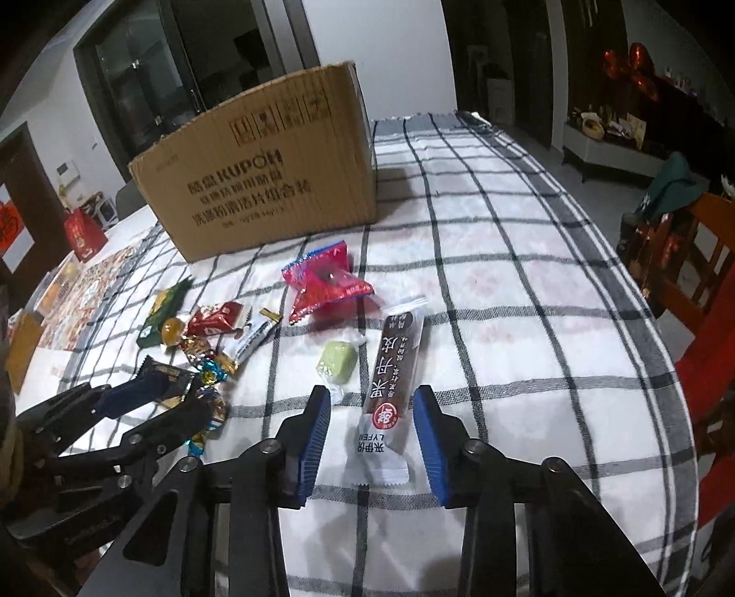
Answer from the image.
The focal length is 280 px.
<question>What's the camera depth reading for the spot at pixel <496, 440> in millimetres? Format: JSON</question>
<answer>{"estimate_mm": 124}</answer>
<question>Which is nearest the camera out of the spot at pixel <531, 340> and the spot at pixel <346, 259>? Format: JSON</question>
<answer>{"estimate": "spot at pixel <531, 340>"}</answer>
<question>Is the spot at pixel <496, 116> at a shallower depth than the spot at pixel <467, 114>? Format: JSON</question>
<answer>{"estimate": false}</answer>
